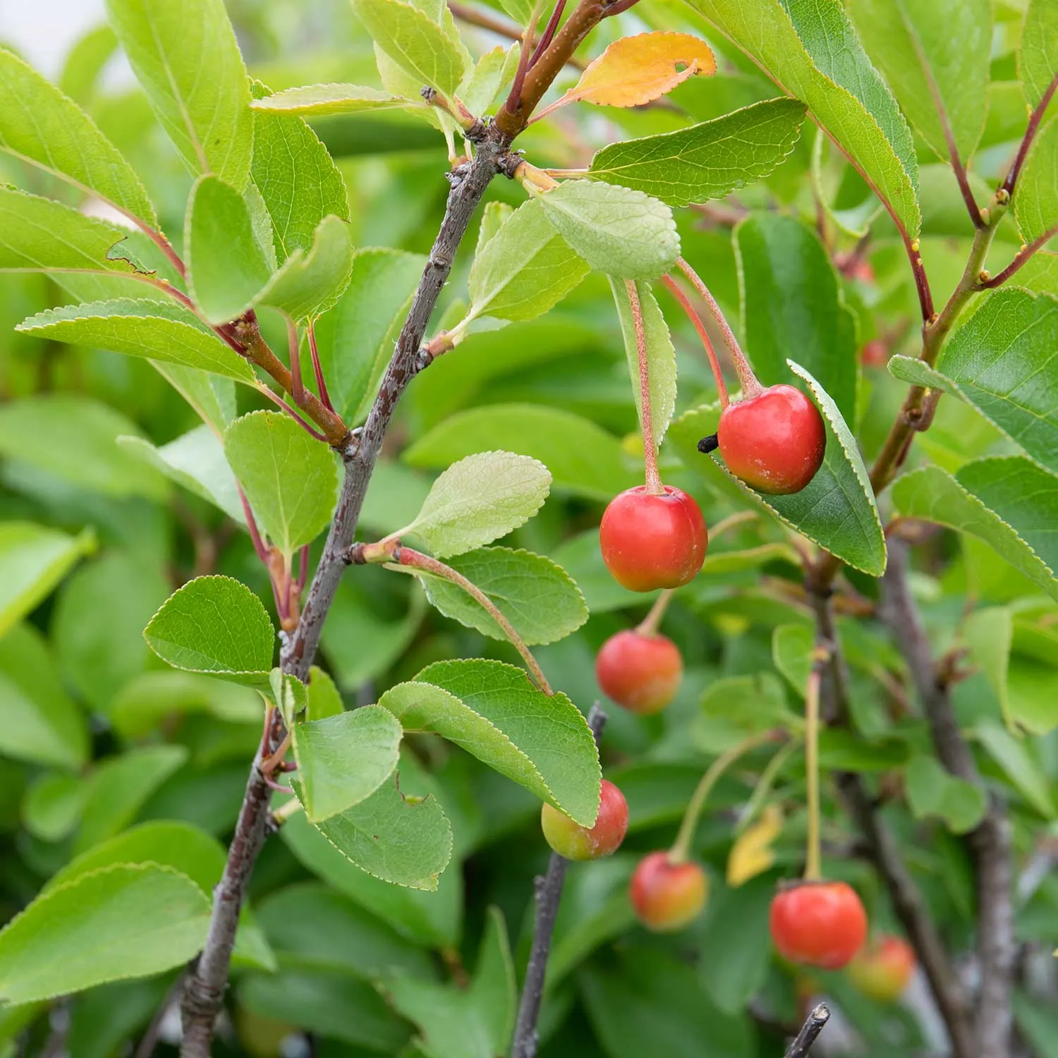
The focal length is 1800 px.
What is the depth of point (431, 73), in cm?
25.3
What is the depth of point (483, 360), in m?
0.503
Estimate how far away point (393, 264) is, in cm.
32.3
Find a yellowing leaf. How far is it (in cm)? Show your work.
Position in the image: (640, 70)
Edges: (541, 112), (708, 46)
Apparent span = sqrt((708 - 541)^2 + (112 - 46)^2) = 180 px
True span ≈ 2.6 cm
Depth = focal length * true span / apparent span = 1800 * 2.6 / 180 = 26.0 cm
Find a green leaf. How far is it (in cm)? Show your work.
Position in the image: (142, 333)
Edges: (29, 317), (247, 361)
Apparent span = sqrt((247 - 29)^2 + (361 - 317)^2) = 222 px
True span ≈ 3.1 cm
Depth = focal length * true span / apparent span = 1800 * 3.1 / 222 = 25.1 cm
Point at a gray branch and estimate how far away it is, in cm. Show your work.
Position in the image: (326, 585)
Edges: (180, 1049), (491, 128)
Apparent span = sqrt((491 - 180)^2 + (1049 - 128)^2) = 972 px
True span ≈ 14.9 cm
Depth = focal length * true span / apparent span = 1800 * 14.9 / 972 = 27.6 cm
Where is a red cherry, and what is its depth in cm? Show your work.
Position in the image: (772, 440)
Edges: (721, 419), (822, 459)
Apparent span = sqrt((822 - 721)^2 + (459 - 419)^2) = 109 px
True span ≈ 1.6 cm
Depth = focal length * true span / apparent span = 1800 * 1.6 / 109 = 26.4 cm
